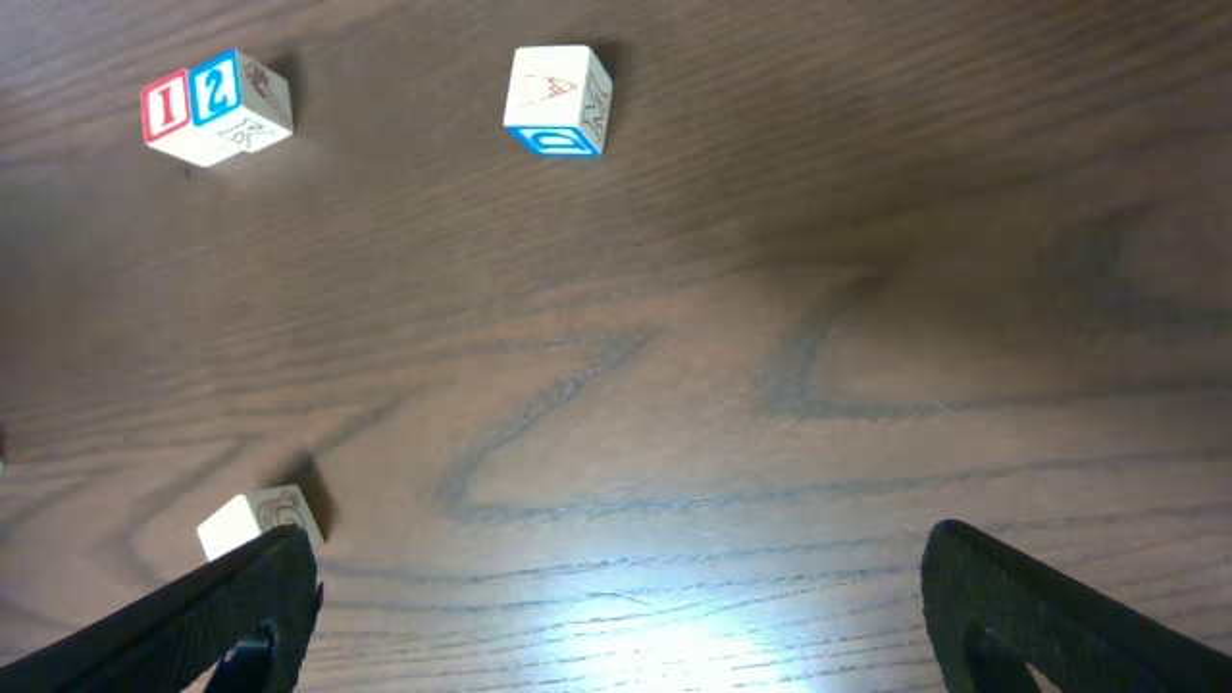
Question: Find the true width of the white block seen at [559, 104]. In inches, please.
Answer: About 1.5 in, judging by the image.

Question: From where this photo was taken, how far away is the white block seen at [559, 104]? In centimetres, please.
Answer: I'd say 22.3 cm.

